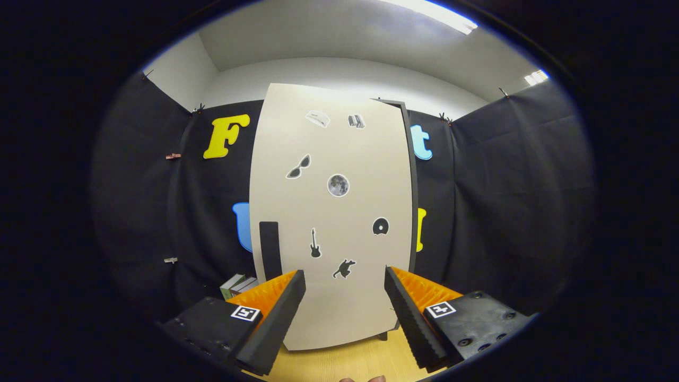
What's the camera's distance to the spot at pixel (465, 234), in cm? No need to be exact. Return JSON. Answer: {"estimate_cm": 104}
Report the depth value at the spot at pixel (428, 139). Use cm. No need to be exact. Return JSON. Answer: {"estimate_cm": 112}
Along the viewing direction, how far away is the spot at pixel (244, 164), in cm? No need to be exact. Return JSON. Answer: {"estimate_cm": 77}
